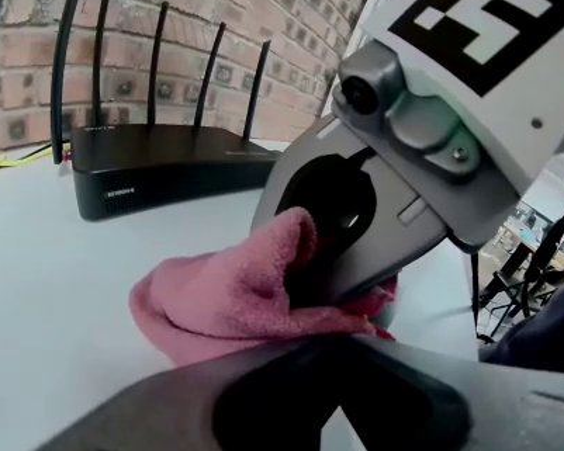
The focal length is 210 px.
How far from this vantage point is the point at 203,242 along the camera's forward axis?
0.181 metres

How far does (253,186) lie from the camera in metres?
0.293

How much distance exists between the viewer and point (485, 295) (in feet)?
4.916

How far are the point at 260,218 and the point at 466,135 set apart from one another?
0.122 meters

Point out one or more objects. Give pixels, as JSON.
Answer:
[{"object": "pink cloth", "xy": [215, 299]}]

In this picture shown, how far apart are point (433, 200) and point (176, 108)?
50.9 centimetres

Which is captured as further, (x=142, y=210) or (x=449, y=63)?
(x=142, y=210)

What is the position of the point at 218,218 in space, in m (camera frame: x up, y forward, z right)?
(0.007, 0.217, -0.064)

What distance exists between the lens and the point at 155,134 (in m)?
0.261

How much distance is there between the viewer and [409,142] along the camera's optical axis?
82 mm

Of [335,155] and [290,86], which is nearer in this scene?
[335,155]

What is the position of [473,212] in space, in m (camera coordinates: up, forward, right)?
(0.007, 0.071, 0.085)

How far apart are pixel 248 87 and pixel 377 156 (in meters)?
0.538

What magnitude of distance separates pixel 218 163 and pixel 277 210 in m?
0.132

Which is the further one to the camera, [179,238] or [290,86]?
[290,86]

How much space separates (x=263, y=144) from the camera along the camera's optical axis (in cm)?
59.5

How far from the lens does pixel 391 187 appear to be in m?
0.097

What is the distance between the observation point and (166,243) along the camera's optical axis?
0.550 feet
